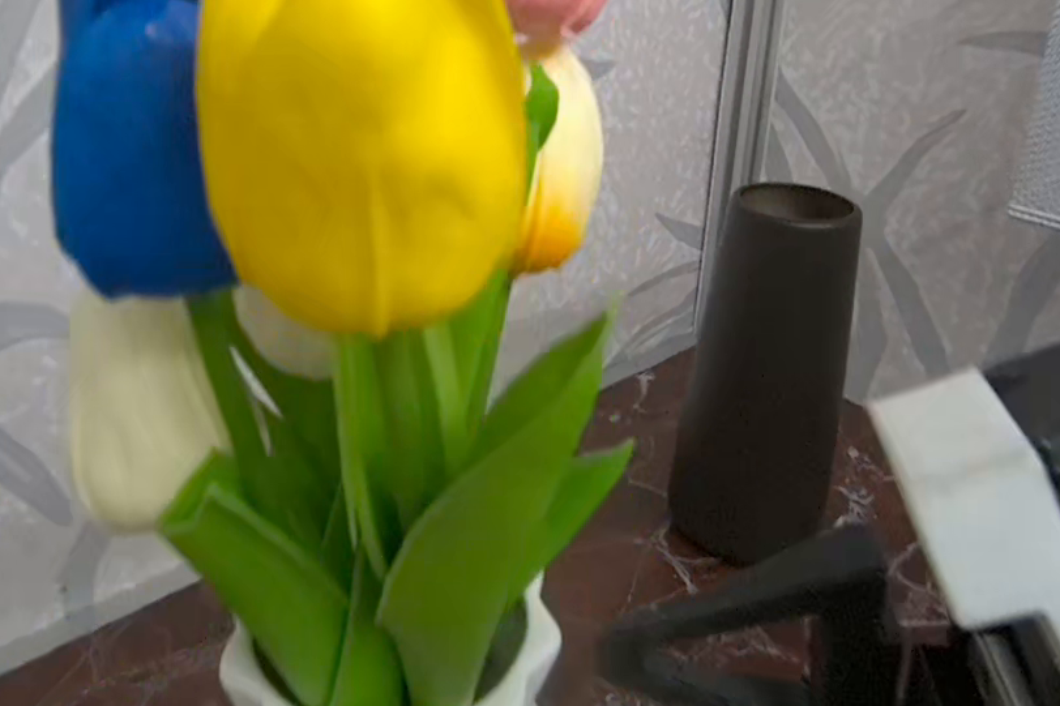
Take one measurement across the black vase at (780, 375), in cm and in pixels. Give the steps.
Actual size ≈ 8.4 cm
Edges: (695, 362), (842, 385)
Apparent size = √((842 − 695)² + (385 − 362)²) = 149 px
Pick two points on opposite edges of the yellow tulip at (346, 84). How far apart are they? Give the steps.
Actual size ≈ 2.8 cm
Edges: (196, 84), (521, 84)
Apparent size = 521 − 196 = 325 px
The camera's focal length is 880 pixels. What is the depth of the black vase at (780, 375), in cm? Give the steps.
Depth = focal length × actual size ÷ apparent size = 880 × 8.4 ÷ 149 = 49.6 cm
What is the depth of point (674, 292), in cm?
84.7
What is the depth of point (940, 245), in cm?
70.4
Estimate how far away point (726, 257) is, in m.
0.52
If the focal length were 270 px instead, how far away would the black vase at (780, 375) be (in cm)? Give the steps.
Depth = focal length × actual size ÷ apparent size = 270 × 8.4 ÷ 149 = 15.2 cm
